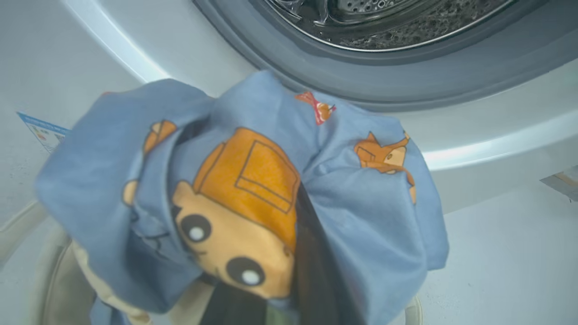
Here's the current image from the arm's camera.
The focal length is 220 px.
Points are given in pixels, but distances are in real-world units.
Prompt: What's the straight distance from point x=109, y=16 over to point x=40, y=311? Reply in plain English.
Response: A straight line from point x=109, y=16 to point x=40, y=311 would be 217mm long.

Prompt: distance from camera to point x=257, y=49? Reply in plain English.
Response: The estimated depth of point x=257, y=49 from the camera is 184mm.

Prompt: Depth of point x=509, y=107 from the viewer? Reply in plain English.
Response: The distance between the lens and point x=509, y=107 is 186mm.

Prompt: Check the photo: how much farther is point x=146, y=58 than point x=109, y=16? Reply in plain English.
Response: The distance from the camera to point x=146, y=58 exceeds that to point x=109, y=16 by 28mm.

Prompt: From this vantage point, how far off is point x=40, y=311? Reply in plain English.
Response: The camera is separated from point x=40, y=311 by 145mm.

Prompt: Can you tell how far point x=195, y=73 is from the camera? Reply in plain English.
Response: Looking through the camera, point x=195, y=73 is about 197mm away.

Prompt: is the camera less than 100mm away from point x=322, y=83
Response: nope

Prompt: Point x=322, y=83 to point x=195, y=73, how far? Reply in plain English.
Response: The actual distance between point x=322, y=83 and point x=195, y=73 is close to 114mm.

